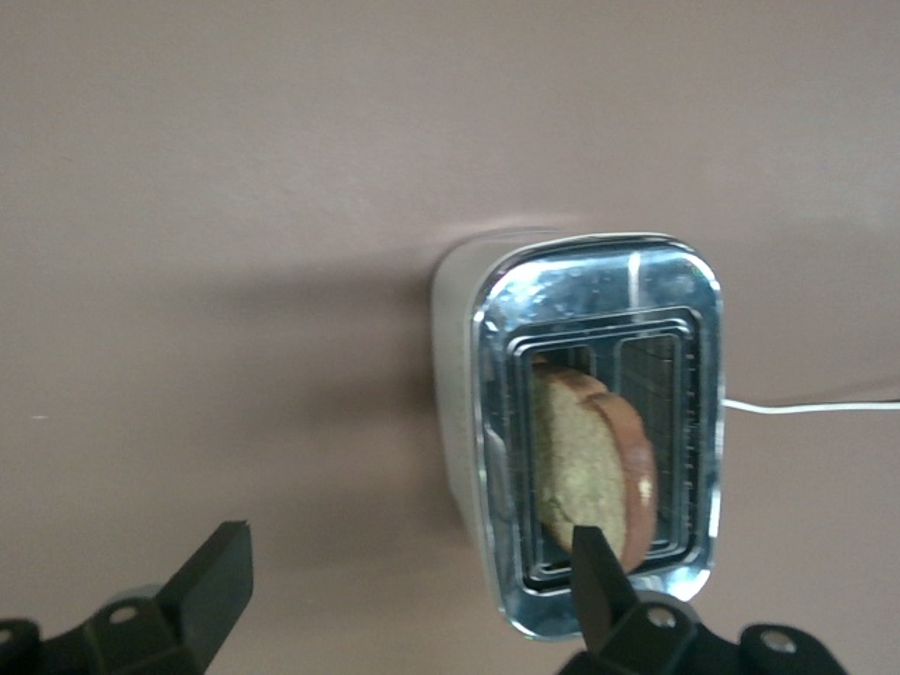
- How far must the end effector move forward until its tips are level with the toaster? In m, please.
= 0.144
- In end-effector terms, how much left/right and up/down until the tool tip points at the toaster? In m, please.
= right by 0.102 and up by 0.061
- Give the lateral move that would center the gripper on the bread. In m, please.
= right by 0.084
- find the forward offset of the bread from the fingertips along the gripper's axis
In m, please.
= 0.118
